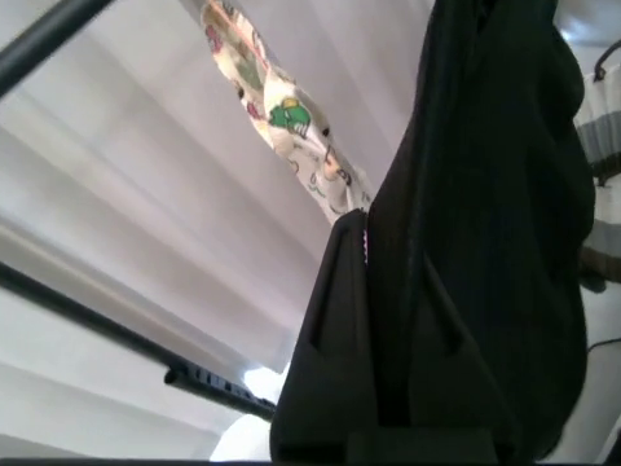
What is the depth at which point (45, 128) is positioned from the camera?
0.776 metres

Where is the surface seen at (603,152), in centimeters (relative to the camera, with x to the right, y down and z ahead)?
(77.8, -21.5, 108.0)

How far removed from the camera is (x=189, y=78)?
0.865m

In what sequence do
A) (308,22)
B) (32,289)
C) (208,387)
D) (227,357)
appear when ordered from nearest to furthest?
(32,289) < (208,387) < (308,22) < (227,357)

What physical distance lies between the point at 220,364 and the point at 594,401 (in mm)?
1016

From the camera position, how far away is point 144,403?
1134 millimetres

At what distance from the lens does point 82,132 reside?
0.812 metres

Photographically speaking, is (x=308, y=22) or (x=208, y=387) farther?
(x=308, y=22)

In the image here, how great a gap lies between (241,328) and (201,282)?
25.2cm

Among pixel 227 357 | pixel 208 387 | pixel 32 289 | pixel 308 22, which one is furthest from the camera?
pixel 227 357

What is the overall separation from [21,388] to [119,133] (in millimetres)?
586

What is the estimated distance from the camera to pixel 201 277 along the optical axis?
1.151 metres

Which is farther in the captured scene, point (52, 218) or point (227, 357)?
point (227, 357)

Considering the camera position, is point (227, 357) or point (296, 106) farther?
point (227, 357)

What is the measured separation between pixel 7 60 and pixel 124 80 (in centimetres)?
47.5

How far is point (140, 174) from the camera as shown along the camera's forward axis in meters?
0.914

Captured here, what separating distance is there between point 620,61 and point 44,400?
57.39 inches

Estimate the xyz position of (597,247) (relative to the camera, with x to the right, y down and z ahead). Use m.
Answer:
(0.653, 0.034, 0.928)

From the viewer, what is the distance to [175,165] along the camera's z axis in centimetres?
94.8

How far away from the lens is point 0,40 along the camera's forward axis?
0.679 meters

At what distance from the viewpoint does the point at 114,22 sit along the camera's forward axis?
75.1 centimetres

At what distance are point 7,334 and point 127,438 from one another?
472mm

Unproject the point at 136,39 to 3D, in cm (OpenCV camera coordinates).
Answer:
(-31.5, -35.1, 78.1)
